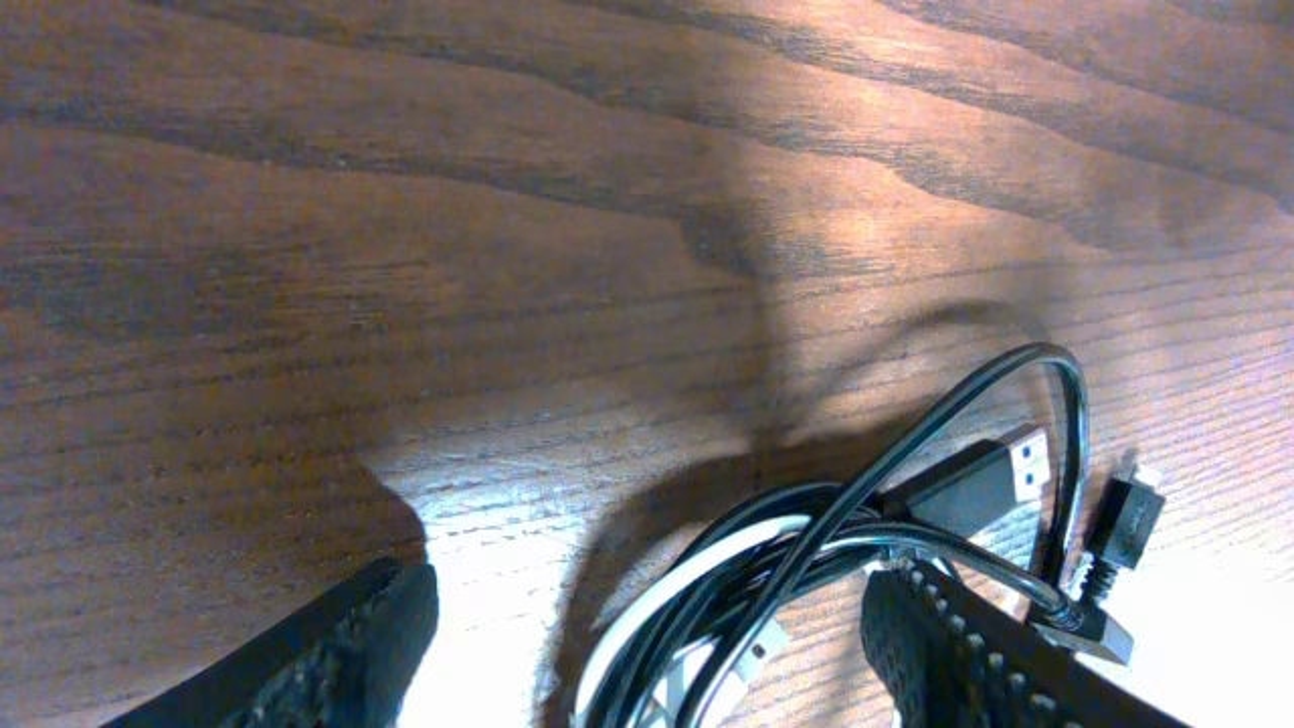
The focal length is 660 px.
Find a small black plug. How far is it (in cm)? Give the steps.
Position in the image: (1129, 508)
Edge pixels: (1092, 525), (1145, 545)
Apparent span = √((1145 − 1092)² + (545 − 525)²) = 57 px
Real span ≈ 1.4 cm
Depth = focal length × real span / apparent span = 660 × 1.4 / 57 = 16.2 cm
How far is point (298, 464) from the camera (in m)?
0.086
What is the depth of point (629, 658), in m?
0.104
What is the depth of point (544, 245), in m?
0.094
